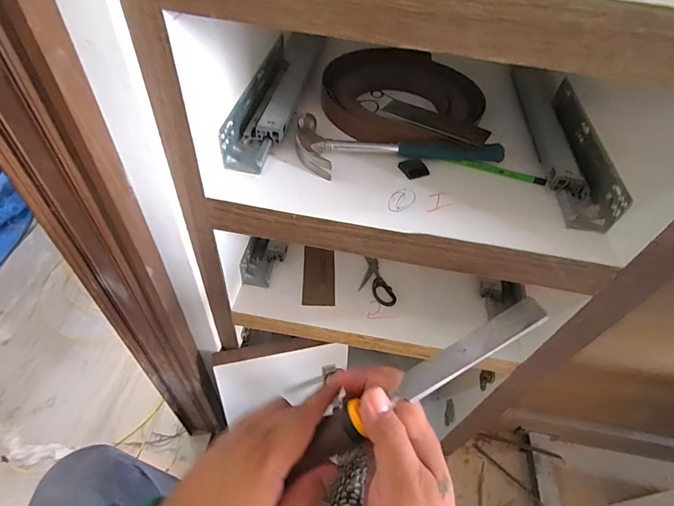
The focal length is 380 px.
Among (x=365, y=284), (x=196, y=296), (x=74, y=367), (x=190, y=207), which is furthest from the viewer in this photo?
(x=74, y=367)

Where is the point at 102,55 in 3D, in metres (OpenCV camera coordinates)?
(-0.171, -0.143, 0.278)

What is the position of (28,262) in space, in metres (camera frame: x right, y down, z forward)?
(-0.928, 0.029, 1.152)

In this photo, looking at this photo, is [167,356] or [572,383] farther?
[572,383]

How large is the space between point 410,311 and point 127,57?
18.23 inches

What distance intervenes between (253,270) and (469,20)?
44.6 centimetres

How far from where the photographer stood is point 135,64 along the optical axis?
29.1 centimetres

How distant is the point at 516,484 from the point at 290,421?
0.845 m

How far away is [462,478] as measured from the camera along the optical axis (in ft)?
2.878

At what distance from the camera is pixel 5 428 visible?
86.2 centimetres

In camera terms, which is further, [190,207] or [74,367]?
[74,367]

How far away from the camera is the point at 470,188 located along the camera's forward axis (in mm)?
439

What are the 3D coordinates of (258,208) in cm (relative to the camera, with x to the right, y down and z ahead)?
(-8.1, -4.6, 39.6)

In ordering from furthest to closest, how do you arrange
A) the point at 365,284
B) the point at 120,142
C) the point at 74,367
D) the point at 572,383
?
the point at 74,367 > the point at 572,383 > the point at 365,284 > the point at 120,142

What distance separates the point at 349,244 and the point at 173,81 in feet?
0.723

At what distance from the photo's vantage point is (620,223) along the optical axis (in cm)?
40.1

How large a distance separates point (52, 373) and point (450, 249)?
3.362ft

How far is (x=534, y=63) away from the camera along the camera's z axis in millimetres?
255

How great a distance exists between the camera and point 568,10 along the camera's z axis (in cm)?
23.0

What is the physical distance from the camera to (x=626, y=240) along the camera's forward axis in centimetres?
38.2

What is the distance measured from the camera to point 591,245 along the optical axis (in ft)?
1.307

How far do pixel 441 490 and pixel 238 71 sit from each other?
43.1cm

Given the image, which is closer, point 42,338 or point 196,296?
point 196,296
